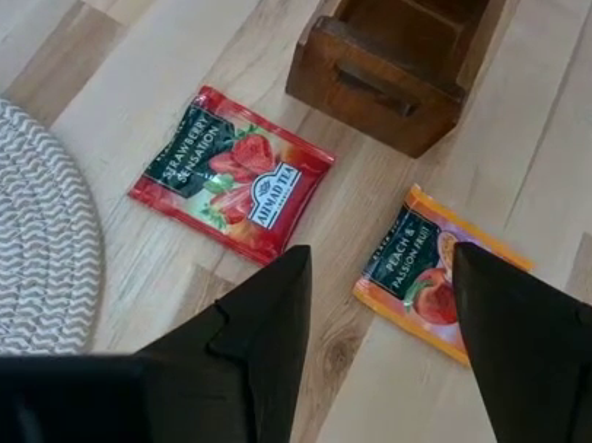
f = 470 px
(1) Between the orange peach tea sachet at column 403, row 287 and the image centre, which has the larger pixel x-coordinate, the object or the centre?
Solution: the object
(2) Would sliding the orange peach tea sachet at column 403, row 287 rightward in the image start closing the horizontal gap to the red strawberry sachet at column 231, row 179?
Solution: no
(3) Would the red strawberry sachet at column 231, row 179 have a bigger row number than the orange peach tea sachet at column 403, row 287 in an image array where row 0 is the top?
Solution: no
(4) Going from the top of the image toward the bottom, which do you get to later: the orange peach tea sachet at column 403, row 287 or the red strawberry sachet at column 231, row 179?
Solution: the orange peach tea sachet
